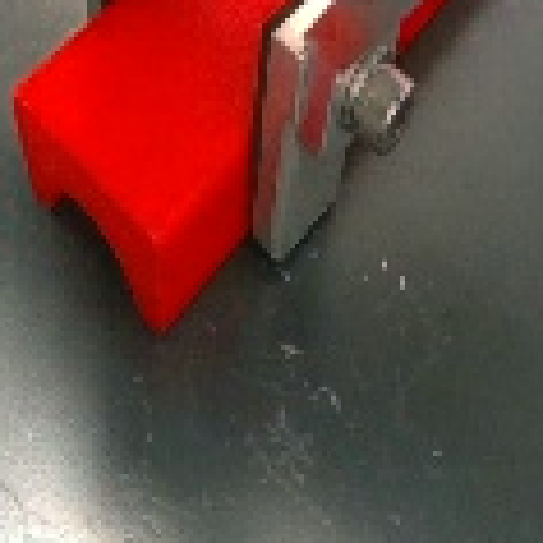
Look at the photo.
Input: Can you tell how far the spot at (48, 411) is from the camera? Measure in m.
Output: roughly 0.124 m
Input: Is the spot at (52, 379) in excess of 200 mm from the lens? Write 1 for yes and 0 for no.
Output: 0
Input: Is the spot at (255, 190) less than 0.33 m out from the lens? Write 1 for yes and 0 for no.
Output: 1
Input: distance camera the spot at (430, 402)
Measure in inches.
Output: roughly 5.3 in
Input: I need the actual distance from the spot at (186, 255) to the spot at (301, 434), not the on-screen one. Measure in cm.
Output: roughly 3.2 cm
